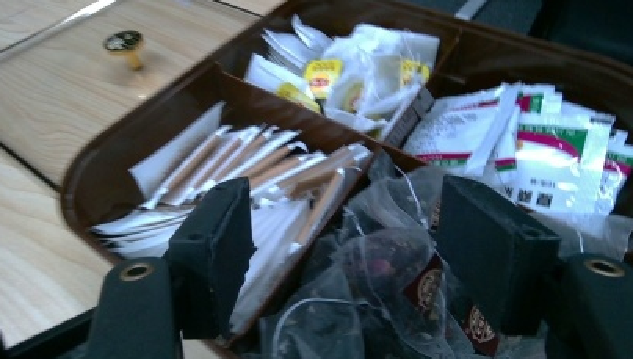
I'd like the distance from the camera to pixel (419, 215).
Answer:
159 millimetres.
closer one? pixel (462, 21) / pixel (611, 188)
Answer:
Pixel (611, 188).
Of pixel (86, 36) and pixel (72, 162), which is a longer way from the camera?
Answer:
Pixel (86, 36).
